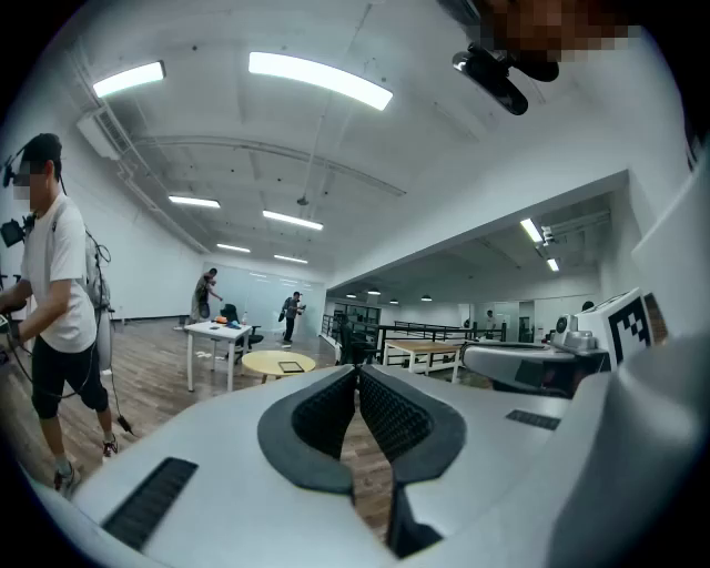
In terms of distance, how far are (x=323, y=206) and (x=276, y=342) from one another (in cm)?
421.7

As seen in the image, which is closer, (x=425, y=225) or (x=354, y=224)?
(x=425, y=225)

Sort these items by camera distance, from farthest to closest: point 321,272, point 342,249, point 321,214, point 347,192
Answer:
1. point 321,272
2. point 342,249
3. point 321,214
4. point 347,192

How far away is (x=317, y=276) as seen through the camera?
7177mm

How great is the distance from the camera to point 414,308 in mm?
7584

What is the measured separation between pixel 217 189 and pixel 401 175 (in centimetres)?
443.6

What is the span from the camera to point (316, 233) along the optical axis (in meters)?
5.59

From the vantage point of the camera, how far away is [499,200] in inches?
49.67

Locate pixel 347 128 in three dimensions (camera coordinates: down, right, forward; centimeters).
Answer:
(-214.3, -11.5, 180.2)

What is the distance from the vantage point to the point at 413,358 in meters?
2.29

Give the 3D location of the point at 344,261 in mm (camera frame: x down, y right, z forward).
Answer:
(-782, -397, 5635)

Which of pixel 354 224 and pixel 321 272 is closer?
pixel 354 224

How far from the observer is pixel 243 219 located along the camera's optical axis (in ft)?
15.86

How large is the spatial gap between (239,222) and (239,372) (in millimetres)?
5171

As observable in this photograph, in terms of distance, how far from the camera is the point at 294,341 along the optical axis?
535.1 cm

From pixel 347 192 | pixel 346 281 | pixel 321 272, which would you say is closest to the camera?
pixel 347 192

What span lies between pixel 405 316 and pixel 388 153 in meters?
6.71

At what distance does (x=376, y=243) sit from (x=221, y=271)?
6.38 metres

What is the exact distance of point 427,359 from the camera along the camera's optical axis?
327.9 centimetres

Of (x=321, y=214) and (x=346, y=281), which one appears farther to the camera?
(x=346, y=281)

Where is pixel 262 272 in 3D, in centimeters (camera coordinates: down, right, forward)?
(-49.3, -387.4, 639.3)

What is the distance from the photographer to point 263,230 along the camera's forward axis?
5.64m

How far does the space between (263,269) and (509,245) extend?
876.6 centimetres
